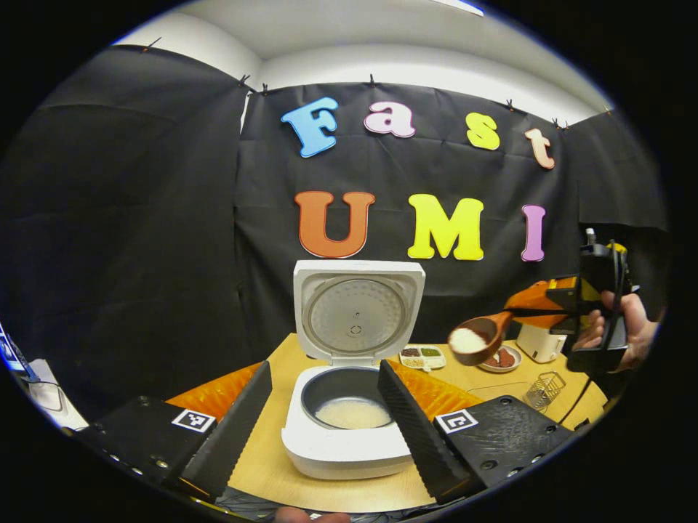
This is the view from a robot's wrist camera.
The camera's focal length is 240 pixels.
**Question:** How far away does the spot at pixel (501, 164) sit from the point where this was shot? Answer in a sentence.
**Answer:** It's roughly 790 millimetres from the lens.

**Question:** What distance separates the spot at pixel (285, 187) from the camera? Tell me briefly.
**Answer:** Approximately 859 millimetres.

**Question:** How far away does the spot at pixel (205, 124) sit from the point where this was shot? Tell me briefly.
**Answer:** Roughly 624 millimetres.

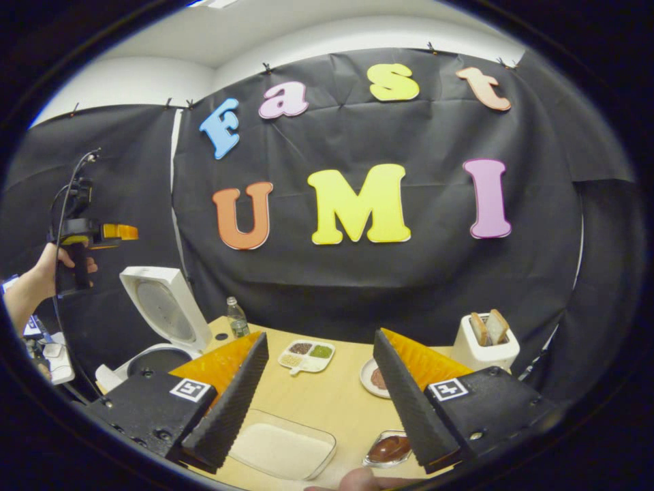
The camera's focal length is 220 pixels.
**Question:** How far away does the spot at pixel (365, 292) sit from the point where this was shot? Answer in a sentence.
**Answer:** It's roughly 761 millimetres from the lens.

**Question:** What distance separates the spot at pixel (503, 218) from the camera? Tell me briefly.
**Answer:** Approximately 575 millimetres.

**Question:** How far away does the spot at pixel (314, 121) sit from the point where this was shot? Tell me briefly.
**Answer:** Roughly 745 millimetres.

